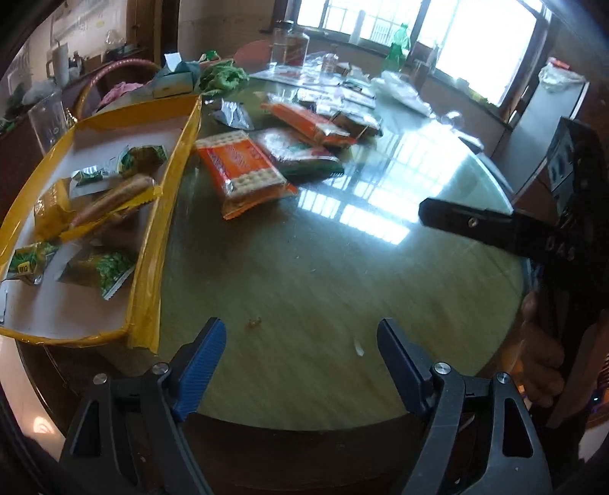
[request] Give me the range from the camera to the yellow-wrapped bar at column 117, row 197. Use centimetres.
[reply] 11.5 cm
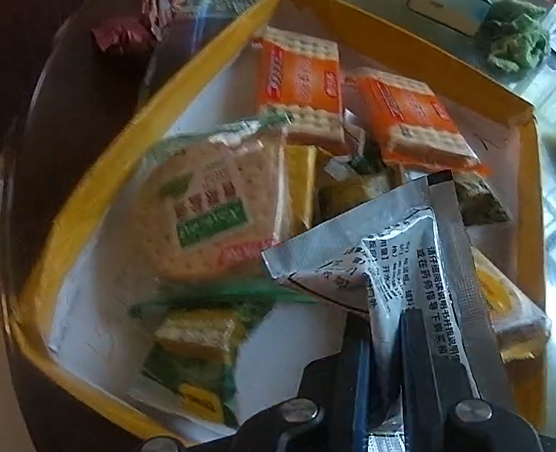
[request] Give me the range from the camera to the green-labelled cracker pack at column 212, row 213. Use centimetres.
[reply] 19.8 cm
